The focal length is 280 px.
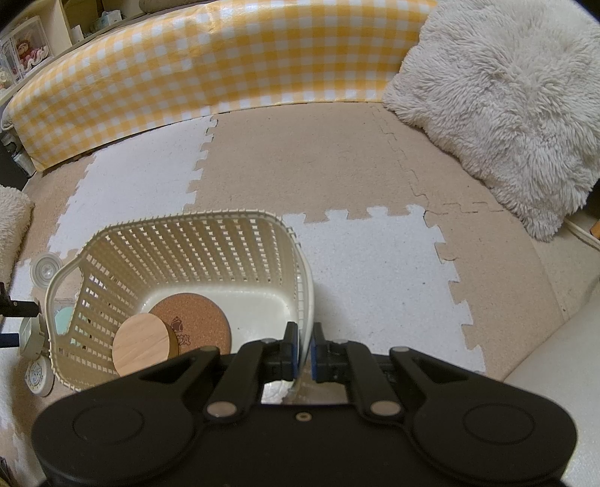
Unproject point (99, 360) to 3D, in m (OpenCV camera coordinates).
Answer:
(-0.181, 0.088, 0.183)

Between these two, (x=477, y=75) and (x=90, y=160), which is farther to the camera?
(x=90, y=160)

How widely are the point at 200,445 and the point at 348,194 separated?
30.9cm

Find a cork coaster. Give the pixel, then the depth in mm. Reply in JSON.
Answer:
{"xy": [195, 318], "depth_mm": 234}

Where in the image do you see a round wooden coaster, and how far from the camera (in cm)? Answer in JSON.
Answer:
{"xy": [144, 348], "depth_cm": 20.2}

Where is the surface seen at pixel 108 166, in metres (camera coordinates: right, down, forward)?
(-0.372, -0.176, 0.406)

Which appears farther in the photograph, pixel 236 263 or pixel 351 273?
pixel 351 273

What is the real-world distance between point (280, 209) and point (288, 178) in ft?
0.18

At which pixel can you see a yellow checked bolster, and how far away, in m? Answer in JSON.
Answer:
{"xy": [210, 56], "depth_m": 0.339}

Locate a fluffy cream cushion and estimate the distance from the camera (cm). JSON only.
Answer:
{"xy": [506, 105], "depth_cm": 22.6}

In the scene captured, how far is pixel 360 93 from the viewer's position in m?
0.44

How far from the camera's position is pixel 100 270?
7.86 inches

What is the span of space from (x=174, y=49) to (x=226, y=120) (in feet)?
0.55

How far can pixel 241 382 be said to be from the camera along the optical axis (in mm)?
66

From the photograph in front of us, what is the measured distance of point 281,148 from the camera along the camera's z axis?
377 mm

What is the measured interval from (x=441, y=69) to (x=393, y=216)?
0.765ft

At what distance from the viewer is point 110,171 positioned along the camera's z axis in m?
0.40

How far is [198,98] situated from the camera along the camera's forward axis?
1.370ft

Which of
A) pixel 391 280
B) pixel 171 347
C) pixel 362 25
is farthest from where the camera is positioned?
pixel 362 25

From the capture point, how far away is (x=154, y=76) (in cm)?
34.8

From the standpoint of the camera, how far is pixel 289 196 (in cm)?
32.3

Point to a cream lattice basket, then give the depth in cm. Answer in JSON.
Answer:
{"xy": [180, 243], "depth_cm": 20.7}
